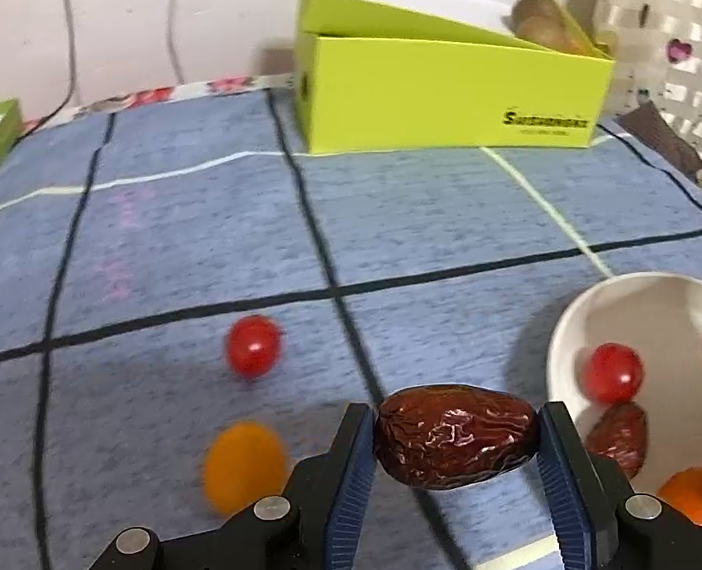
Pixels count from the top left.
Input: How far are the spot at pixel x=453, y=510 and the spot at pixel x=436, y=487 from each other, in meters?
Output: Around 0.075 m.
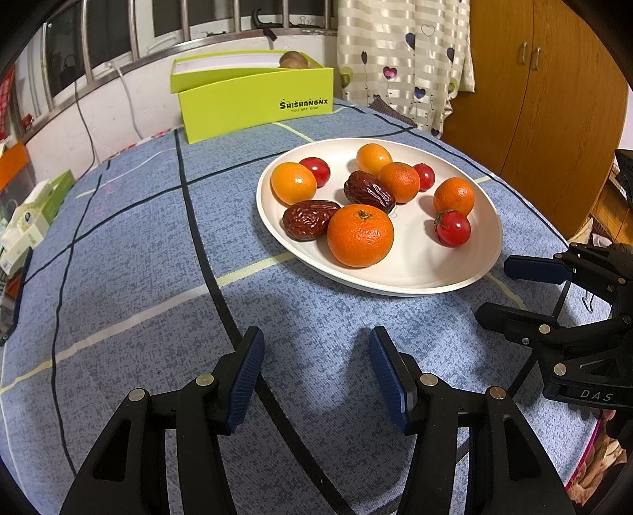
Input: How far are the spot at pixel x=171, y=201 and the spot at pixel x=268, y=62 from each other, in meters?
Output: Around 0.389 m.
